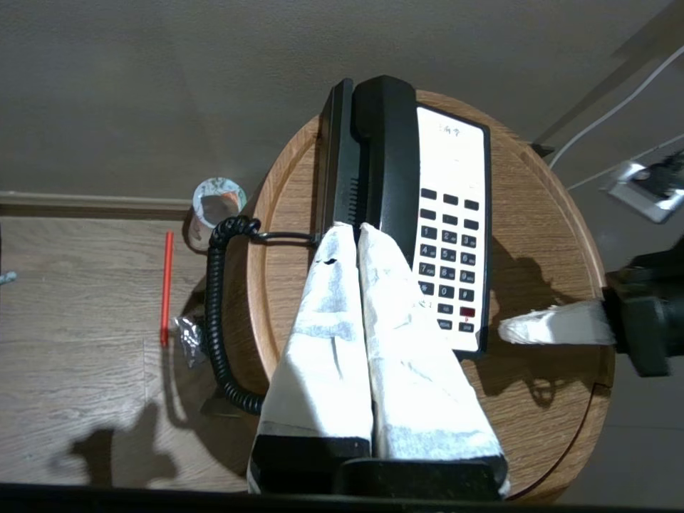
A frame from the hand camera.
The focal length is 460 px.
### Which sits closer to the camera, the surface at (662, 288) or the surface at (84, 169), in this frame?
surface at (662, 288)

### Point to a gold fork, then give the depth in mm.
no gold fork in view

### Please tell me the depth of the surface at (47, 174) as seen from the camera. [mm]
719

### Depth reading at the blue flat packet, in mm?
not in this picture

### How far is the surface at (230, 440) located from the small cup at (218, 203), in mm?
469

